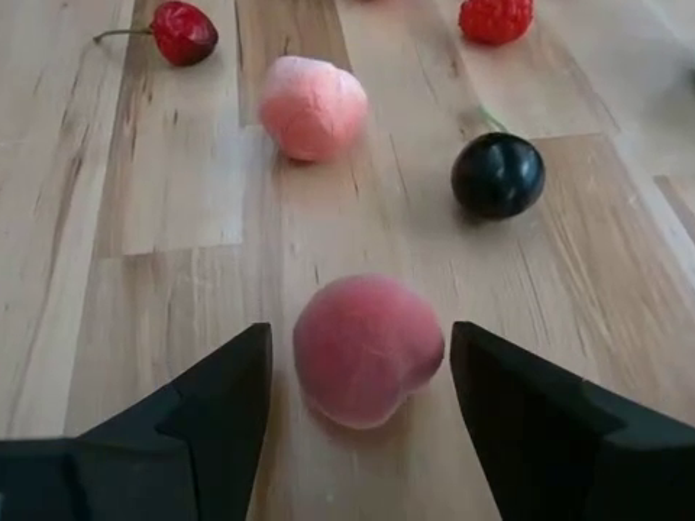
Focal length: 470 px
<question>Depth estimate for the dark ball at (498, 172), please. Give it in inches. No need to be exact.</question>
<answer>about 5 in</answer>
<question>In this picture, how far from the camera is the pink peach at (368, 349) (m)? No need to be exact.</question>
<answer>about 0.10 m</answer>
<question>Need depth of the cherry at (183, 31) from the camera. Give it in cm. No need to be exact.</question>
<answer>about 17 cm</answer>
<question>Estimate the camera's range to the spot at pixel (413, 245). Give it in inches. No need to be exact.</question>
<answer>about 5 in</answer>
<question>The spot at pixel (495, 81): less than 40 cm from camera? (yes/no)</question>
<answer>yes</answer>
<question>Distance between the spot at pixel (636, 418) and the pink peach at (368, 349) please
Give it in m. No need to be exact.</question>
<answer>about 0.05 m</answer>
